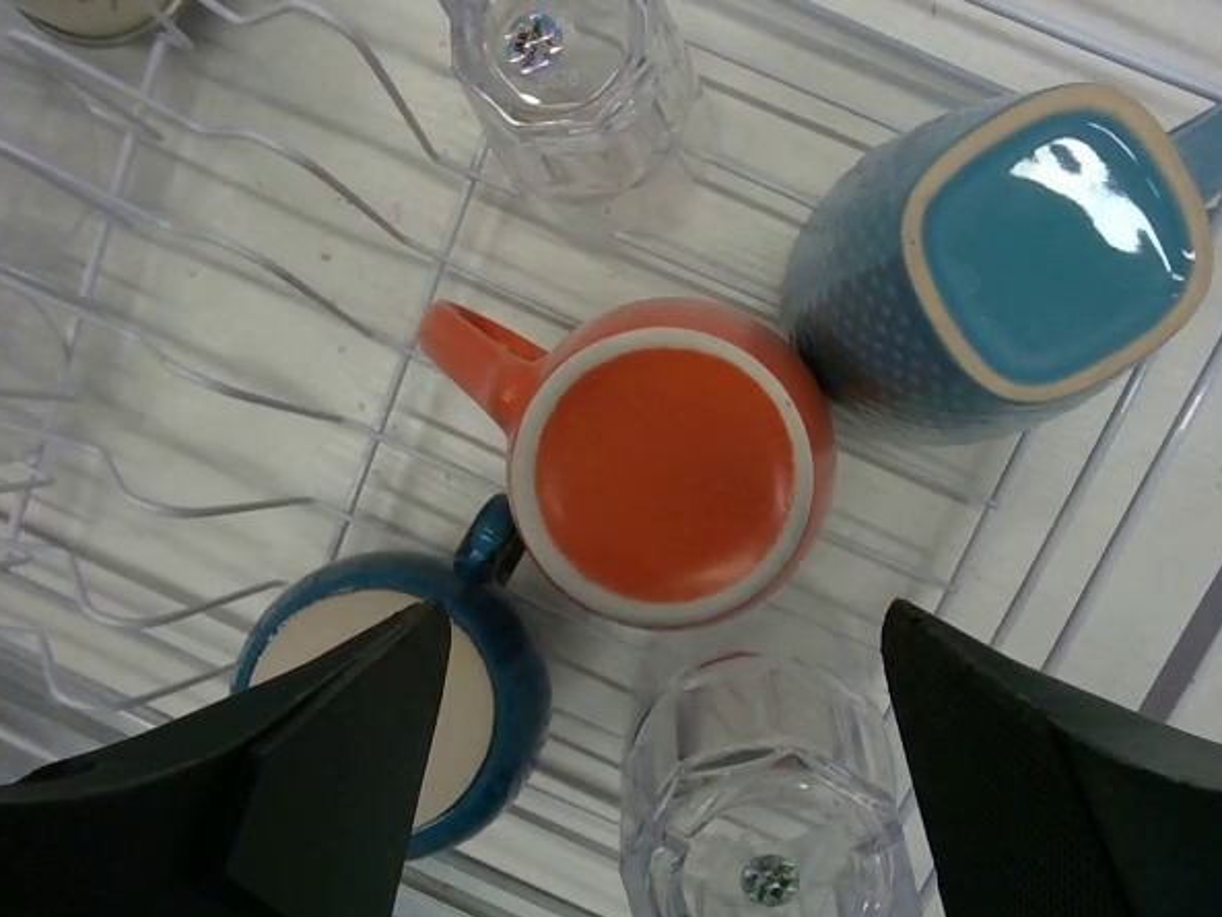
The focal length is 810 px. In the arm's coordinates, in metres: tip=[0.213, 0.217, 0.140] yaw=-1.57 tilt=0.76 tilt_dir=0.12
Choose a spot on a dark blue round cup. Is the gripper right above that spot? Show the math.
Dark blue round cup: pixel (489, 555)
Where the gripper would land: (662, 599)
Gap right in the picture ≈ -0.058 m
Gap up in the picture ≈ -0.006 m (measured in the arm's xy plane; from this camera angle, the point appears above the landing spot)
Picture right, in the arm's axes = (cos(yaw), sin(yaw)) = (cos(-1.57), sin(-1.57)) = (0.001, -1.000)
Picture up, in the arm's axes = (-sin(yaw), cos(yaw)) = (1.000, 0.001)
Move = gap right × picture right + gap up × picture up = -0.058 × (0.001, -1.000) + (-0.006) × (1.000, 0.001) = (-0.006, 0.058) m
Target = tip + move = (0.213, 0.217) + (-0.006, 0.058) = (0.207, 0.275) m
Distance to move = √((-0.006)² + 0.058²) = 0.058 m
Lined up (within 0.02 m)? 0.058 ≥ 0.02, so no
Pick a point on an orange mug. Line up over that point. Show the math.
Orange mug: pixel (672, 433)
Where the gripper would land: (662, 599)
Gap right in the picture ≈ 0.002 m
Gap up in the picture ≈ 0.031 m
Picture right, in the arm's axes = (cos(yaw), sin(yaw)) = (cos(-1.57), sin(-1.57)) = (0.001, -1.000)
Picture up, in the arm's axes = (-sin(yaw), cos(yaw)) = (1.000, 0.001)
Move = gap right × picture right + gap up × picture up = 0.002 × (0.001, -1.000) + 0.031 × (1.000, 0.001) = (0.031, -0.002) m
Target = tip + move = (0.213, 0.217) + (0.031, -0.002) = (0.244, 0.215) m
Distance to move = √(0.031² + (-0.002)²) = 0.031 m
Already lined up (within 0.02 m)? 0.031 ≥ 0.02, so no
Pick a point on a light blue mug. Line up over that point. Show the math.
Light blue mug: pixel (1014, 248)
Where the gripper would land: (662, 599)
Gap right in the picture ≈ 0.061 m
Gap up in the picture ≈ 0.063 m
Picture right, in the arm's axes = (cos(yaw), sin(yaw)) = (cos(-1.57), sin(-1.57)) = (0.001, -1.000)
Picture up, in the arm's axes = (-sin(yaw), cos(yaw)) = (1.000, 0.001)
Move = gap right × picture right + gap up × picture up = 0.061 × (0.001, -1.000) + 0.063 × (1.000, 0.001) = (0.063, -0.061) m
Target = tip + move = (0.213, 0.217) + (0.063, -0.061) = (0.276, 0.156) m
Distance to move = √(0.063² + (-0.061)²) = 0.088 m
Already lined up (within 0.02 m)? 0.088 ≥ 0.02, so no
